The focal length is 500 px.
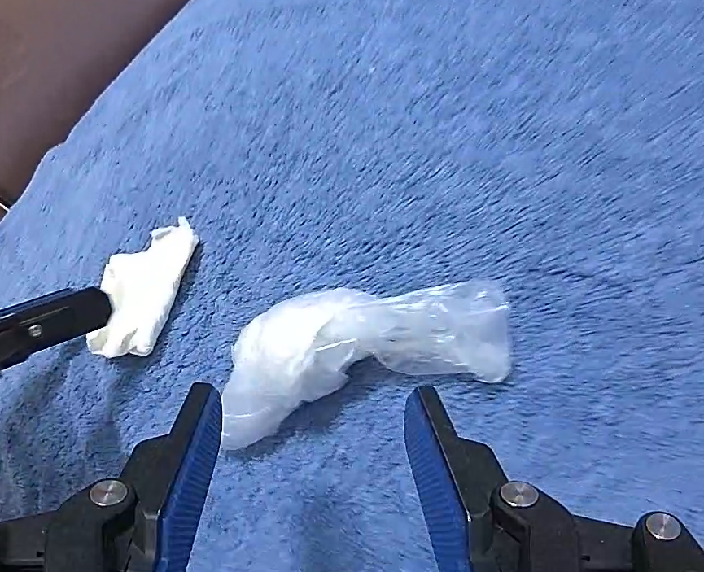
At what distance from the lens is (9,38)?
0.395 m

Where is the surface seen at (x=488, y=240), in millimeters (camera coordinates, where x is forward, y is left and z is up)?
(180, -50, 16)

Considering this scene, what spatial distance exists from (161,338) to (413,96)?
0.170 metres

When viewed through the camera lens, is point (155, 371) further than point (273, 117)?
No

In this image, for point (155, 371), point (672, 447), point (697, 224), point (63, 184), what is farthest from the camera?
point (63, 184)

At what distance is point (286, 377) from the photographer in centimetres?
16.4

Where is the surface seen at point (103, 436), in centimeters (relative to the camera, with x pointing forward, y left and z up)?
(21.5, 11.9, -7.4)

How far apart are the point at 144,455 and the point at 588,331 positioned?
13.2 cm

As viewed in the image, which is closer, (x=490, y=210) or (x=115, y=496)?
(x=115, y=496)

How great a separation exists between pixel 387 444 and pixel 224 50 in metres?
0.320

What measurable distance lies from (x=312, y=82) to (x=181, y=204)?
105 mm

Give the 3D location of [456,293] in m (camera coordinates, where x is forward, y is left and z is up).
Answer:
(0.162, -0.034, -0.002)

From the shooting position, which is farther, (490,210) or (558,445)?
(490,210)

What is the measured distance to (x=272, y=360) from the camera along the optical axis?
16.5cm

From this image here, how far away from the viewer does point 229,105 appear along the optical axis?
30.4 cm

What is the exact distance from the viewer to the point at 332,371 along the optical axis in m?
0.165

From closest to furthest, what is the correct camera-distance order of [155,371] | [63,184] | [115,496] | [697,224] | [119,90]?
[115,496], [697,224], [155,371], [63,184], [119,90]

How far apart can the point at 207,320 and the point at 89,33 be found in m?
0.440

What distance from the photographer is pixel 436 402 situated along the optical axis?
11.0cm

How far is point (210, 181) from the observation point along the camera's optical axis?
273 mm

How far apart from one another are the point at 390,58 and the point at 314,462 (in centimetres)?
20.8

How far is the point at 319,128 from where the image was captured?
25.2 centimetres

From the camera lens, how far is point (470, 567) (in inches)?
2.72
